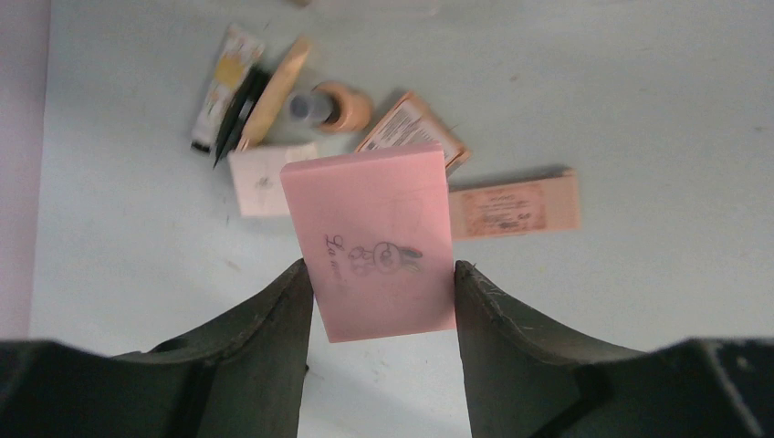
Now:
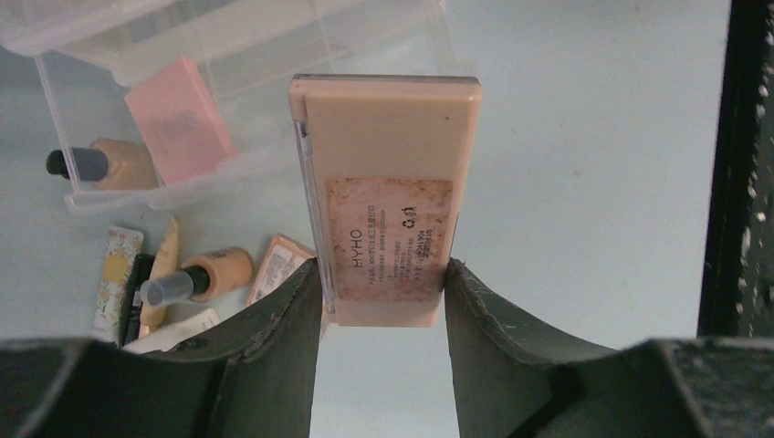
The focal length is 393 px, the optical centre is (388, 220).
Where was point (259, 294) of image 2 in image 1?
[373, 145]
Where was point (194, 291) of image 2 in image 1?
[328, 118]
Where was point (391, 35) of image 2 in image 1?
out of view
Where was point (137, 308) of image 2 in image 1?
[241, 121]
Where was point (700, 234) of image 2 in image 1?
out of view
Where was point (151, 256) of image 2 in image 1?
[266, 73]
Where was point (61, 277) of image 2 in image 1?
[167, 64]
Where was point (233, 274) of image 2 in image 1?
[357, 115]
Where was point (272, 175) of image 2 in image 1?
[426, 22]
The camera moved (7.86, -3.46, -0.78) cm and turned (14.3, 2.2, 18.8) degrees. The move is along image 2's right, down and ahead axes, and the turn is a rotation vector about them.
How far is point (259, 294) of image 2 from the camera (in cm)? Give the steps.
Same point in image 1: (373, 145)
Lens distortion: small
Without the rotation = (373, 145) rotated by (-14.3, -2.2, -18.8) degrees = (351, 253)
Disparity in x = 351 − 259 = 92 px
Pixels from centre = 351 − 388 = -37 px
Depth = (focal length × move right − pixels from centre × move ahead) ÷ disparity = (393 × 7.86 − (-37) × (-0.78)) ÷ 92 = (3088.98 − 28.86) ÷ 92 = 3060.12 ÷ 92 = 33.3 cm
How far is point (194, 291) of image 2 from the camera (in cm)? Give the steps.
Same point in image 1: (328, 118)
Lens distortion: small
Without the rotation = (328, 118) rotated by (-14.3, -2.2, -18.8) degrees = (301, 243)
Disparity in x = 301 − 194 = 107 px
Pixels from centre = 301 − 388 = -87 px
Depth = (focal length × move right − pixels from centre × move ahead) ÷ disparity = (393 × 7.86 − (-87) × (-0.78)) ÷ 107 = (3088.98 − 67.86) ÷ 107 = 3021.12 ÷ 107 = 28.2 cm
